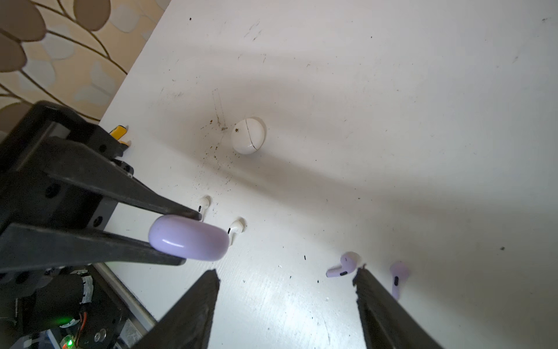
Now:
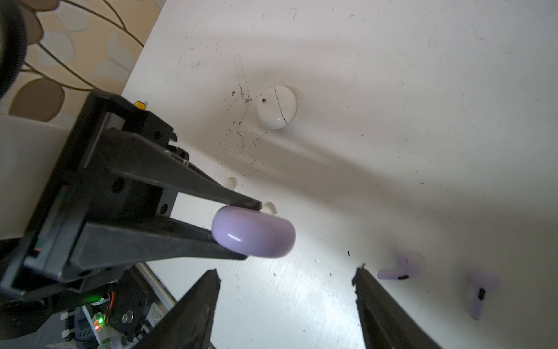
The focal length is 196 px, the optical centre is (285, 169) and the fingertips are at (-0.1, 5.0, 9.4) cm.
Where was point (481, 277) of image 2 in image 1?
[398, 268]
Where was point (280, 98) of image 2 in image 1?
[250, 129]
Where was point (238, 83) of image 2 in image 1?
[216, 114]
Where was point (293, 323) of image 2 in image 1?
[259, 323]
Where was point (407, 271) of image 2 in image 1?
[346, 268]
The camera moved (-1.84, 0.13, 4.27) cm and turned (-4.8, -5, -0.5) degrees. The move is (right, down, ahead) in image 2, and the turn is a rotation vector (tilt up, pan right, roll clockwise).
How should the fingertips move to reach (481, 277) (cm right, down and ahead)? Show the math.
In image 1: (398, 268)
Lens distortion: small
With the camera's turn undone = (398, 268) rotated by (4.8, 5, 0.5) degrees = (416, 254)
Parallax in x = 416 - 481 = -65 px
Pixels from centre = 416 - 285 = 131 px
Depth = (focal length · move right - pixels from centre · move ahead) / parallax = (196 · (-1.84) - 131 · 4.27) / (-65) = (-360.64 - 559.37) / (-65) = -920.01 / (-65) = 14.2 cm
Right of the camera ≈ 14.3 cm
Down from the camera ≈ 7.4 cm
Offset = (right, down, depth) - fingertips = (14.3, 7.4, 14.2) - (-0.1, 5.0, 9.4) = (14.4, 2.4, 4.8) cm
If I closed now, would that point be between the fingertips? no
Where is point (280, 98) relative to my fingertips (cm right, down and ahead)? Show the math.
In image 1: (250, 129)
Lens distortion: small, but non-square pixels can throw off triangulation
Depth ≈ 22.7 cm
Right of the camera ≈ -0.6 cm
Down from the camera ≈ -7.7 cm
Offset = (right, down, depth) - fingertips = (-0.6, -7.7, 22.7) - (-0.1, 5.0, 9.4) = (-0.5, -12.7, 13.3) cm
If I closed now, would that point be between the fingertips? no
